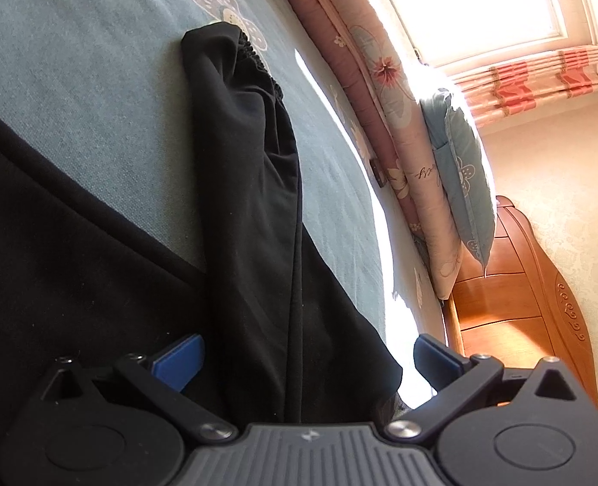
Give me the range from the camera to the wooden headboard at [524, 296]. Answer in m. Leave out the unit.
1.167
What is the depth value of the elastic cuff at [244, 42]? Answer in m. Leave out the unit.
0.258
What's the camera depth reading for the blue pillow at [463, 159]? Answer in m. Leave out the unit.
0.864
